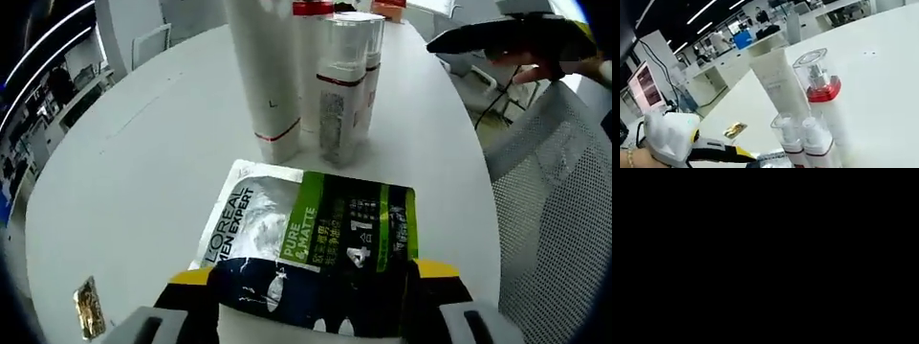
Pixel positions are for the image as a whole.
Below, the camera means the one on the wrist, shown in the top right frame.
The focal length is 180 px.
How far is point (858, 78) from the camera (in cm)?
38.8
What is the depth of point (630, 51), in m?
0.603
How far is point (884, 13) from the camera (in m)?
0.674
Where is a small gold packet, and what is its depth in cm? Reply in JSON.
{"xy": [735, 129], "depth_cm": 54.4}
